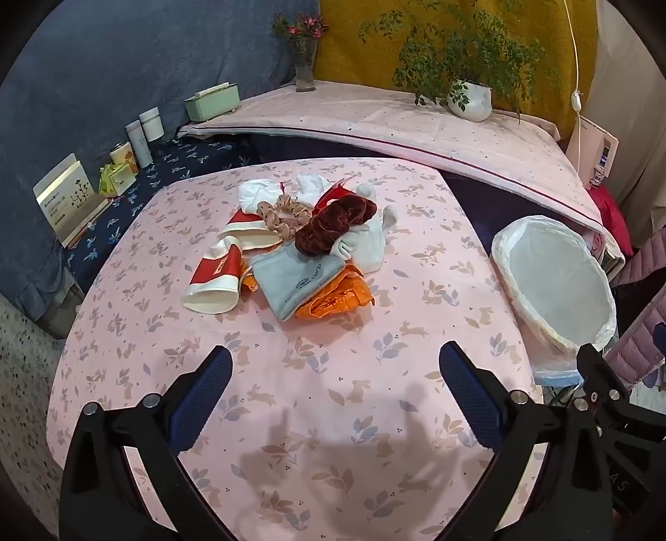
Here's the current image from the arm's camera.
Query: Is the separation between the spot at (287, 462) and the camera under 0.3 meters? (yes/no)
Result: Yes.
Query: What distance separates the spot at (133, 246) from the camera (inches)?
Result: Around 15.1 inches.
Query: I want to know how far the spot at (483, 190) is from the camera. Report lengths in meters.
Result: Around 0.578 meters.
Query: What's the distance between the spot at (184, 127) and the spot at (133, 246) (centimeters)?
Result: Around 70.8 centimeters.
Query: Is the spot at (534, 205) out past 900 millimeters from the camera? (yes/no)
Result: No.
